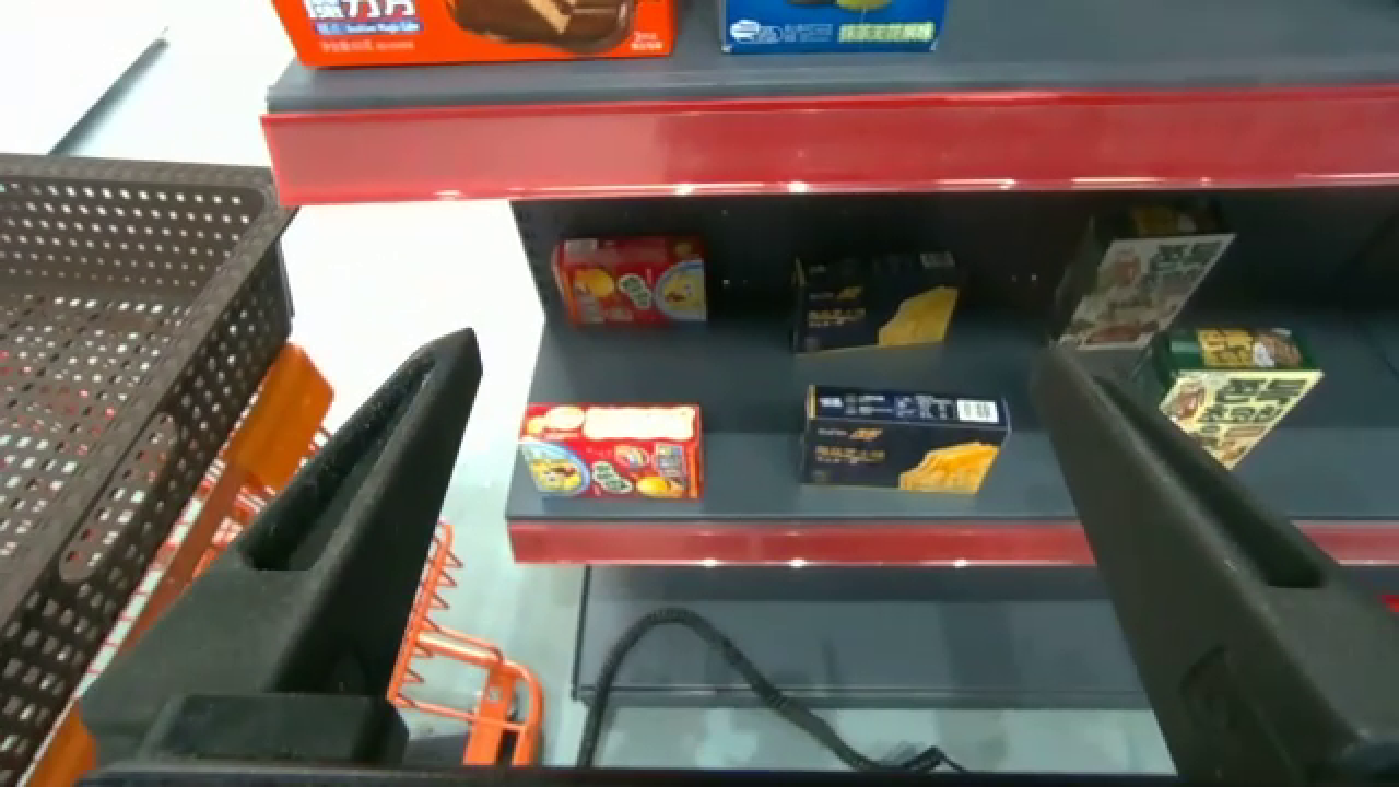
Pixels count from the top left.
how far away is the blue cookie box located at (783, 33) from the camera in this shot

306mm

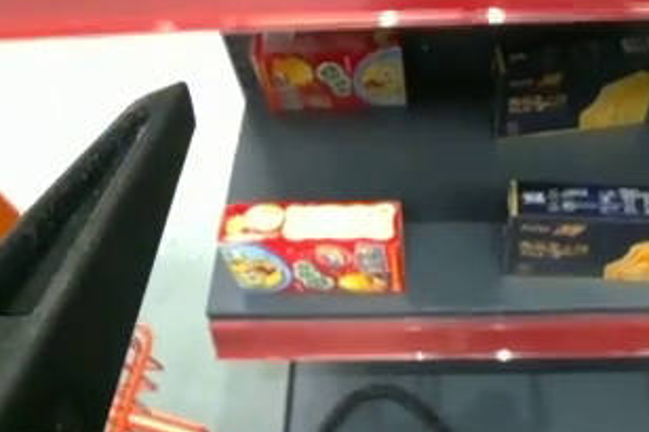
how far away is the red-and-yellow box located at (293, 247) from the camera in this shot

569mm

